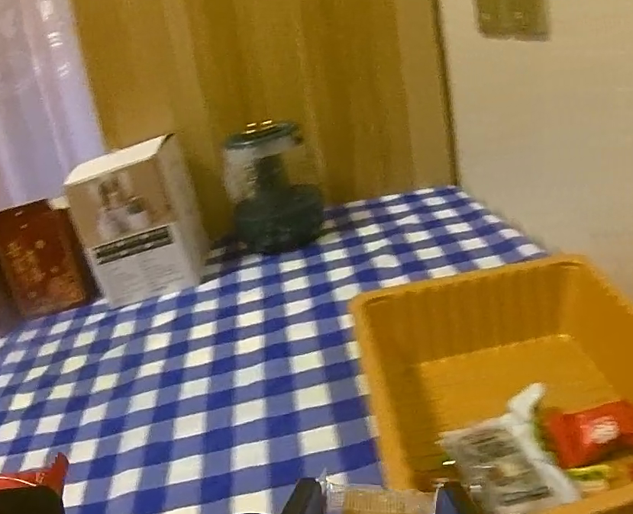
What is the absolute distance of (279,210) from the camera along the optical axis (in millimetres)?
745

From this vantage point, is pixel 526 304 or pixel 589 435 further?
pixel 526 304

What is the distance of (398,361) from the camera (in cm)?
47.3

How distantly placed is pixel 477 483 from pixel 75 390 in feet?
1.472

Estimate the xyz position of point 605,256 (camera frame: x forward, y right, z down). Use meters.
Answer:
(0.503, 0.276, -0.008)

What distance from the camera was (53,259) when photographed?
0.739 meters

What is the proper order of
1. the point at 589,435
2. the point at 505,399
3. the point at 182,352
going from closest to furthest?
the point at 589,435
the point at 505,399
the point at 182,352

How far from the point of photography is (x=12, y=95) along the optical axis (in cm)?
150.9

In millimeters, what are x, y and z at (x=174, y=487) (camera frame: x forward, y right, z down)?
(405, -113, 173)

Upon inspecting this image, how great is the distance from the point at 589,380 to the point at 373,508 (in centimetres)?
35.1

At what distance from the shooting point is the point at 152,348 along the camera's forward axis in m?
0.616

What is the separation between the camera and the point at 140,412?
508mm

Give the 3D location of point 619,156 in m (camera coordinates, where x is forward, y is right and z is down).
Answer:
(0.447, 0.260, -0.098)

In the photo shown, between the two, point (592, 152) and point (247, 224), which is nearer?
point (592, 152)

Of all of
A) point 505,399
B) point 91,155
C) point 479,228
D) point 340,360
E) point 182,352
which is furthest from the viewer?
point 91,155

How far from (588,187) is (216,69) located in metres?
0.525

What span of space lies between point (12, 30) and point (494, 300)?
1.616 m

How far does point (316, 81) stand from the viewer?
2.656 feet

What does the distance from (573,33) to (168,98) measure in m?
0.546

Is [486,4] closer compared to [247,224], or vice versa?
[486,4]

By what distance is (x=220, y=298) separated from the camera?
0.687 meters

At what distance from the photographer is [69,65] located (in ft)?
4.908

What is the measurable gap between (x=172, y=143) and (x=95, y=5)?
0.244 meters
